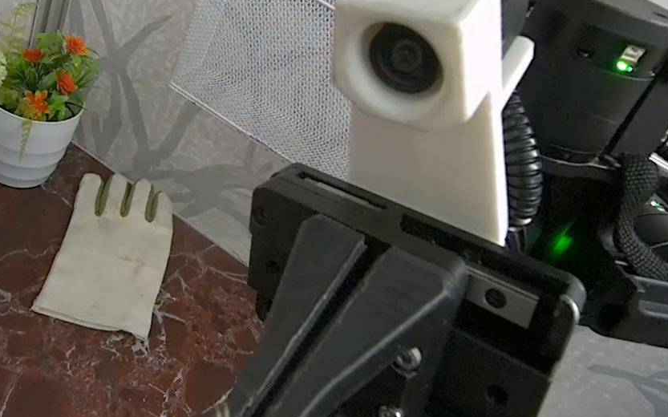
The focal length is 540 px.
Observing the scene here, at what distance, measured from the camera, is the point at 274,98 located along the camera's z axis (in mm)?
705

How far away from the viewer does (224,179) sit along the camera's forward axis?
2.637 ft

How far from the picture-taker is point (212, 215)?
82.9 centimetres

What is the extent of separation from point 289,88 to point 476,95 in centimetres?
57.5

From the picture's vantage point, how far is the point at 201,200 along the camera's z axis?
82.7 centimetres

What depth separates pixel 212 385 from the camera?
601 millimetres

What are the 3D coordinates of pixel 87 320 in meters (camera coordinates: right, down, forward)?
(-0.274, 0.116, 0.562)

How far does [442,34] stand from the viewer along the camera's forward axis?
0.406ft

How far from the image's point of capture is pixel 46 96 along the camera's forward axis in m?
0.587

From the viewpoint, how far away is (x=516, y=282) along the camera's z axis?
0.556ft

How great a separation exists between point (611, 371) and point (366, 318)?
2.463 ft

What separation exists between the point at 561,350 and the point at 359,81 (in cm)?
8.9

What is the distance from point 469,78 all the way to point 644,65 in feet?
0.330

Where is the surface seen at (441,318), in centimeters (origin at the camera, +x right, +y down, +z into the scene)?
(2.6, 2.7, 15.4)

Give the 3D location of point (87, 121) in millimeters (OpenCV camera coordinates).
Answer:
(-405, -133, 814)

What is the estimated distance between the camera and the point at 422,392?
0.162 m

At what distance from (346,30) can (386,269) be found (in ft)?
0.201

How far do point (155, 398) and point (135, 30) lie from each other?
478mm
